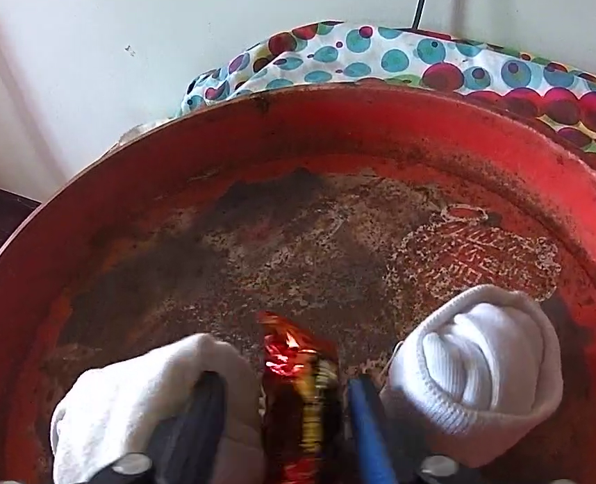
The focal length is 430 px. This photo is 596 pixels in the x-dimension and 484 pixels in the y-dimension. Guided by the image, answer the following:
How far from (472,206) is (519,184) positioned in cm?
3.1

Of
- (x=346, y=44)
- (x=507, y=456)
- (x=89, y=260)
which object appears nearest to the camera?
(x=507, y=456)

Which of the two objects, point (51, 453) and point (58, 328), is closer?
point (51, 453)

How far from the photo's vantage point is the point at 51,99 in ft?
2.581

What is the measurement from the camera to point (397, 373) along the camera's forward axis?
110 mm

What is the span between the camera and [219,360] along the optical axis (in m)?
0.110

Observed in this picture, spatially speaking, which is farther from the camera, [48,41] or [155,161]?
[48,41]

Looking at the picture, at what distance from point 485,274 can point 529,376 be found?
0.082m

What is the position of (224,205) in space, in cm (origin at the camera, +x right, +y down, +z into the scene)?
(-4.2, -2.1, 23.8)

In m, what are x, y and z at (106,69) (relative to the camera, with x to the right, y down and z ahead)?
(-0.323, -0.301, 0.636)

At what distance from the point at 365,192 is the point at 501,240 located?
0.077 meters

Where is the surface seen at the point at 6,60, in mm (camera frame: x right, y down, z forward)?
(-676, -441, 766)

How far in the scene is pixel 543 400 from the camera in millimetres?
99

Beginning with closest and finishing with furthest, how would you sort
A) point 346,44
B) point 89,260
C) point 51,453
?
point 51,453 < point 89,260 < point 346,44

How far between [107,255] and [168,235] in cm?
3.8

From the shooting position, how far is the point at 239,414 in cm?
10.8

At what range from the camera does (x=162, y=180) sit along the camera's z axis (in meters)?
0.249

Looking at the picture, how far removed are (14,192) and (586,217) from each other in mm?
1725

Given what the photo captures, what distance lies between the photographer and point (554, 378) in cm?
10.4

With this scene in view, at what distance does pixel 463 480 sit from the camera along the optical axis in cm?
6.6

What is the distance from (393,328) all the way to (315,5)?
1.233 feet

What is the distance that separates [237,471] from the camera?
0.098m

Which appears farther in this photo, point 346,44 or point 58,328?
point 346,44
